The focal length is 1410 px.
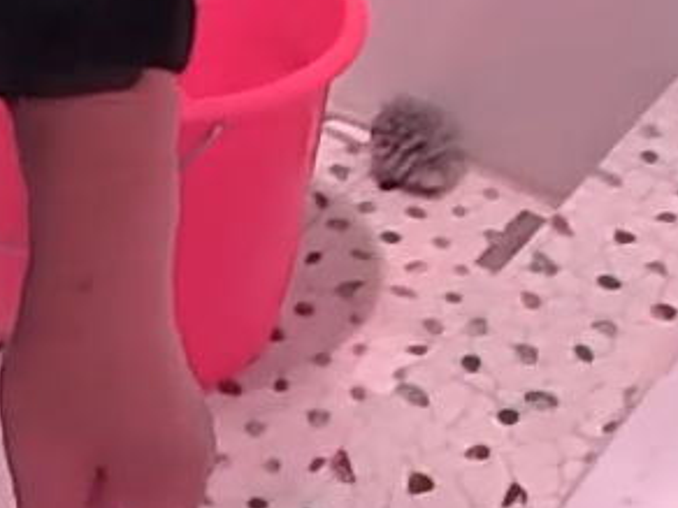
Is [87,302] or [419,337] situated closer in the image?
[87,302]

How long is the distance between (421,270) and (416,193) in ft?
0.366

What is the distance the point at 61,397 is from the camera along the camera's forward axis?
1.357 ft

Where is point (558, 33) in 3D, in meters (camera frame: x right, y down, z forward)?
(0.202, -0.203, 1.309)

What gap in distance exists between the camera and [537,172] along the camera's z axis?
4.112 ft

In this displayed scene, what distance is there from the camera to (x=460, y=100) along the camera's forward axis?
1.348m

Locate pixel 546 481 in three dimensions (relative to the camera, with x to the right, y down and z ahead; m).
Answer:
(0.123, 0.135, 0.830)

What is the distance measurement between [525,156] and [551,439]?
0.459 m

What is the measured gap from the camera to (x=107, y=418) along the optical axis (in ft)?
1.362

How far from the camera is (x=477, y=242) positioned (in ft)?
4.232

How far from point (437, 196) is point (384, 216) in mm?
59

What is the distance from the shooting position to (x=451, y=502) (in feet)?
2.678

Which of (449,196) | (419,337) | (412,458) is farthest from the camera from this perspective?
(449,196)

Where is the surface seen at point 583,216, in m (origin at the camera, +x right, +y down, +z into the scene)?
(0.182, -0.028, 1.050)

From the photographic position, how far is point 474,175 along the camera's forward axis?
1.348 m

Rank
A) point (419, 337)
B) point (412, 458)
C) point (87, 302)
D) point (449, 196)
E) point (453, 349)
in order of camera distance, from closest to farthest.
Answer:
point (87, 302) < point (412, 458) < point (453, 349) < point (419, 337) < point (449, 196)

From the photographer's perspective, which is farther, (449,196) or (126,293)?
(449,196)

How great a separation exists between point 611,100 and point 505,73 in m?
0.134

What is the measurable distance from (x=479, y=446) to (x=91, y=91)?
0.488 m

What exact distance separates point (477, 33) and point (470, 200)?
16.4cm

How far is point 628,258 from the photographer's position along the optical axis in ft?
3.309

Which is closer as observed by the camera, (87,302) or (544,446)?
(87,302)

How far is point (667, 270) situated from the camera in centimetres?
99.5
